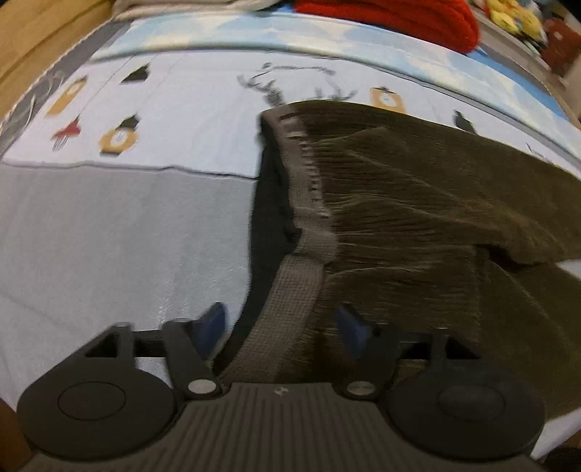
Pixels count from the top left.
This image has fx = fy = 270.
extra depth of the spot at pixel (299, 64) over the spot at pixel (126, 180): 13 centimeters
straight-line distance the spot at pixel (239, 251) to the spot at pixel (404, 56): 59 centimeters
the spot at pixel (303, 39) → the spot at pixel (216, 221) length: 46 centimeters
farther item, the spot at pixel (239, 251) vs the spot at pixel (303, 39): the spot at pixel (303, 39)
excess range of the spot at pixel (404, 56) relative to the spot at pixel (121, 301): 24 centimeters
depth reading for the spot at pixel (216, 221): 27 centimeters
